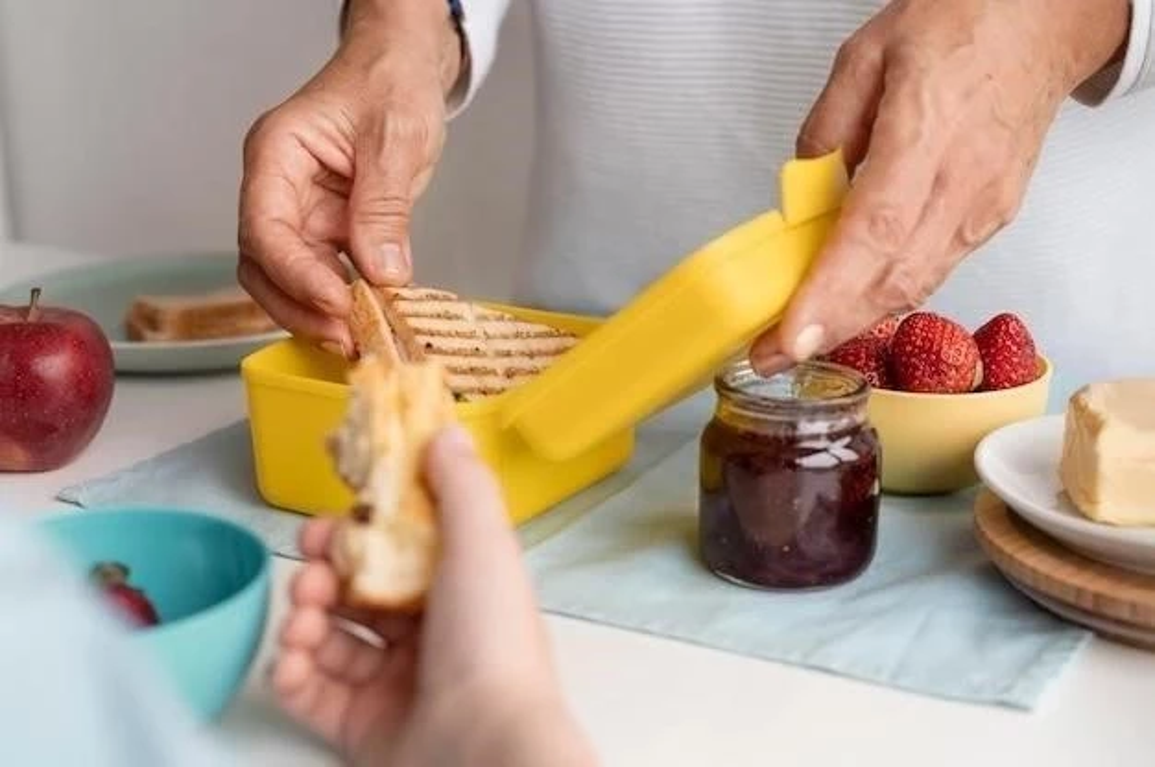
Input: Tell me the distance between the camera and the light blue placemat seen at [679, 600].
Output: 44.4 in
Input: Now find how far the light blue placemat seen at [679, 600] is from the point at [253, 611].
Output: 8.0 in
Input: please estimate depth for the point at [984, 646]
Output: 42.7 in
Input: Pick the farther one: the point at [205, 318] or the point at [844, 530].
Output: the point at [205, 318]
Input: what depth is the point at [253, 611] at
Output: 39.4 in
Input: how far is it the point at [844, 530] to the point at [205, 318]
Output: 19.7 in
